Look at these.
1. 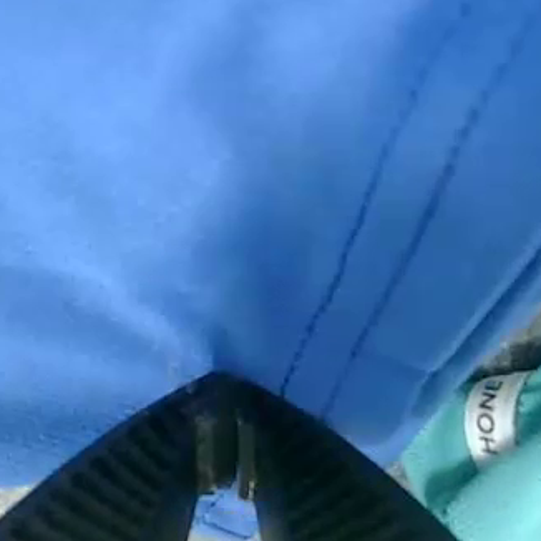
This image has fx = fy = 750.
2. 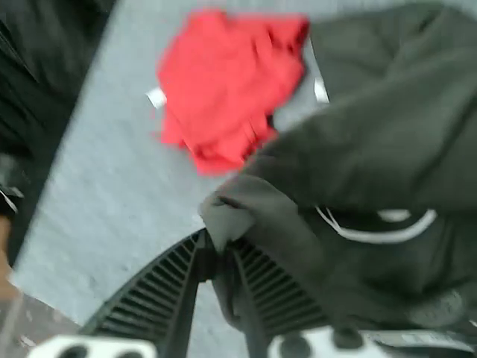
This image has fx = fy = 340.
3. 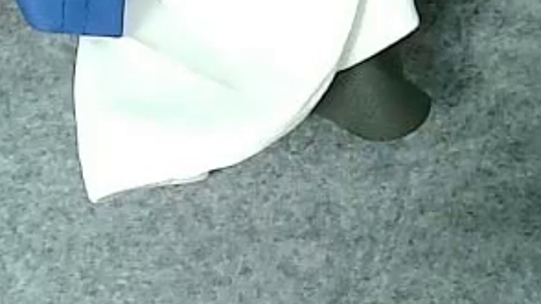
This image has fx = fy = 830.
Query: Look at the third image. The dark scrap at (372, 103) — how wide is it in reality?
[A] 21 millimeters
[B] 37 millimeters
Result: [A]
